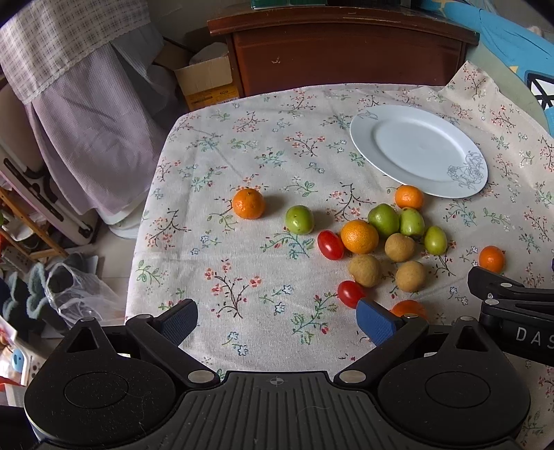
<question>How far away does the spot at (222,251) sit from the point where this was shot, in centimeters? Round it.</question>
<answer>I'd say 25 centimeters.</answer>
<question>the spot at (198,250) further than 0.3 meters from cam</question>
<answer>no</answer>
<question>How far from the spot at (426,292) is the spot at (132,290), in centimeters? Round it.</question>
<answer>That's roughly 29 centimeters.</answer>
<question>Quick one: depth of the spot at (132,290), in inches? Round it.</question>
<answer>Estimated at 9 inches.</answer>
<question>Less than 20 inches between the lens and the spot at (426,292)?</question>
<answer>yes</answer>
